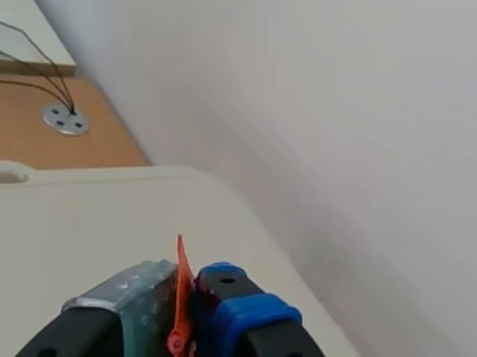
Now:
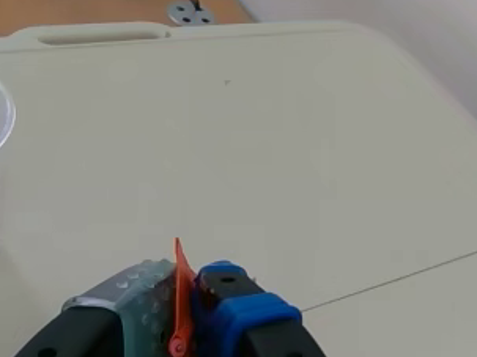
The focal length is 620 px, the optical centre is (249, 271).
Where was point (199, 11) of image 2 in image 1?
[73, 115]
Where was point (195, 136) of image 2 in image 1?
[39, 281]
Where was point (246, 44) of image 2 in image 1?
[97, 190]
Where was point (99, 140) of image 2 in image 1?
out of view
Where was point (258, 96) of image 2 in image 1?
[102, 242]
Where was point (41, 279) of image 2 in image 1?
out of view
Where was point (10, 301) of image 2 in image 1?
out of view
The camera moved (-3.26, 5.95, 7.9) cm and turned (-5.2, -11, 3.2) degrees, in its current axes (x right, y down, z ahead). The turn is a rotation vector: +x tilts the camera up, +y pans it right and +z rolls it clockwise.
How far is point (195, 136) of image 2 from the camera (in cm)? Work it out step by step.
In image 1: (39, 281)
Lens distortion: small
Without the rotation = (39, 281) rotated by (5.2, 11, -3.2) degrees = (164, 233)
Disparity in y = 233 - 136 = 97 px
Pixels from centre = 233 - 271 = -38 px
Depth = (focal length * move down - pixels from centre * move ahead) / disparity = (620 * 5.95 - (-38) * 7.9) / 97 = (3689 - (-300.2)) / 97 = 3989.2 / 97 = 41.1 cm
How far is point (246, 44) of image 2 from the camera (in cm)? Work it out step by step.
In image 1: (97, 190)
Lens distortion: small
Without the rotation = (97, 190) rotated by (5.2, 11, -3.2) degrees = (212, 140)
Disparity in y = 140 - 44 = 96 px
Pixels from centre = 140 - 271 = -131 px
Depth = (focal length * move down - pixels from centre * move ahead) / disparity = (620 * 5.95 - (-131) * 7.9) / 96 = (3689 - (-1034.9)) / 96 = 4723.9 / 96 = 49.2 cm
